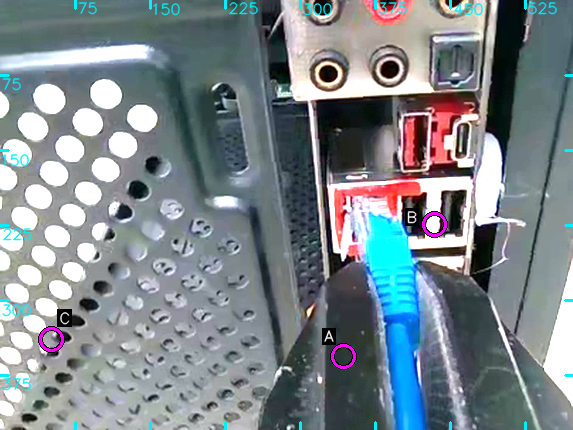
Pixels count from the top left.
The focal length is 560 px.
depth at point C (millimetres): 148
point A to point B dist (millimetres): 66
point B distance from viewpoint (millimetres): 125
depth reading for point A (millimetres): 67
